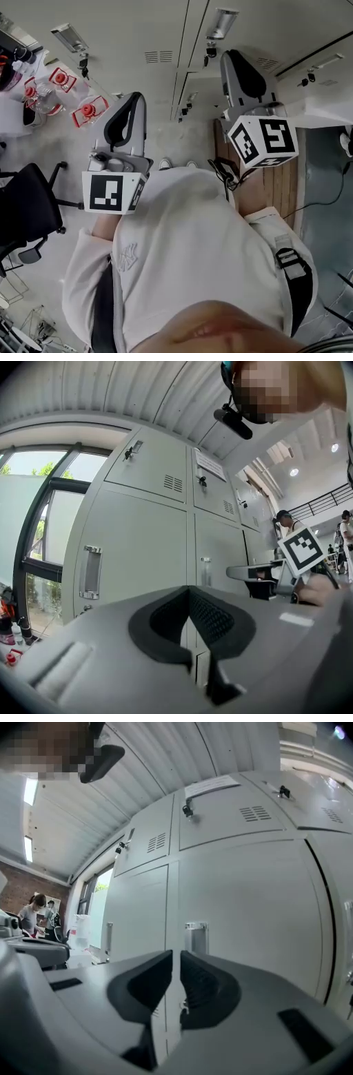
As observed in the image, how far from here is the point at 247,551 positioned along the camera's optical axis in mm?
415

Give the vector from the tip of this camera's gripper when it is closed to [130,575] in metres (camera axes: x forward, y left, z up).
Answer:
(0.104, 0.124, -0.028)

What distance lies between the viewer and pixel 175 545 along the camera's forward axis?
0.278 m

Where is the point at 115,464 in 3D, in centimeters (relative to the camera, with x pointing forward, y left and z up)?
(26.7, 19.7, 22.4)

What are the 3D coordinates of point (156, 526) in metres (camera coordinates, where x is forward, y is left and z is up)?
(0.270, 0.053, 0.028)

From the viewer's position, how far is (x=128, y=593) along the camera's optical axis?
200 millimetres

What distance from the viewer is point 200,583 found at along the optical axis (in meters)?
0.272

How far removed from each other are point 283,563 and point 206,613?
159mm

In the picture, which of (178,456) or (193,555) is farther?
(178,456)

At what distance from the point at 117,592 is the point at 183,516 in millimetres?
263

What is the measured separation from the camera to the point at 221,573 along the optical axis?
0.315m

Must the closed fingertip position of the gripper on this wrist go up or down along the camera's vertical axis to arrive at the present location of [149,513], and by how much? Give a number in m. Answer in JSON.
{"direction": "up", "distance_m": 0.115}

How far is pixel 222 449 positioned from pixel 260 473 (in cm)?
415.9

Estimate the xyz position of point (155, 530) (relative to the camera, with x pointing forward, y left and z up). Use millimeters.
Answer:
(266, 56, 18)

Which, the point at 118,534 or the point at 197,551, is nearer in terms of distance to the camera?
the point at 118,534

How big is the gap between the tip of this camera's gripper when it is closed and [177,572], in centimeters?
15.5

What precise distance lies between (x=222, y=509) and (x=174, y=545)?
296 millimetres

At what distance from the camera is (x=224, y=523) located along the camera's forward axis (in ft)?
1.298

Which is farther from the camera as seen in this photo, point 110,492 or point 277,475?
point 277,475

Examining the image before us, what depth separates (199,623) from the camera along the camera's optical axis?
0.256 feet

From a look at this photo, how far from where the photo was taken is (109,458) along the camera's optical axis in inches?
10.39

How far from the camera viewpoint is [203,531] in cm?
33.3

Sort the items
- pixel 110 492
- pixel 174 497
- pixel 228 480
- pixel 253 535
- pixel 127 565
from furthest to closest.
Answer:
pixel 228 480 > pixel 253 535 > pixel 174 497 > pixel 110 492 > pixel 127 565

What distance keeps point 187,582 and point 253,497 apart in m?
0.855

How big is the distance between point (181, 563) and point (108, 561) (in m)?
0.172

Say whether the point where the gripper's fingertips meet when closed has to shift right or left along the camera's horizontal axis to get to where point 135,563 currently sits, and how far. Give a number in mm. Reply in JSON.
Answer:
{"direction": "left", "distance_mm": 114}

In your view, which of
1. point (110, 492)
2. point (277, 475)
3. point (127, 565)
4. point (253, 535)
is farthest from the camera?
point (277, 475)
